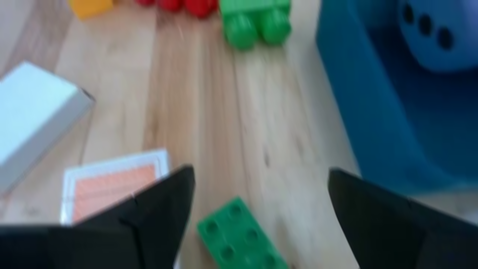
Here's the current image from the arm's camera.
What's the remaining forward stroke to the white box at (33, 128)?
6.6cm
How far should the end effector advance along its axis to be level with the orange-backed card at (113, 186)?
3.7cm
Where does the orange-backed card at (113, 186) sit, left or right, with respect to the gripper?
left
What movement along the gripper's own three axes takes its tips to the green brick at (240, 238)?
1.0cm left / 5.2cm down / 1.8cm forward
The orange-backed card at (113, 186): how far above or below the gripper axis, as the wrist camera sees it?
2.9cm down
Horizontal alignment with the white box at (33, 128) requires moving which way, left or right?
left
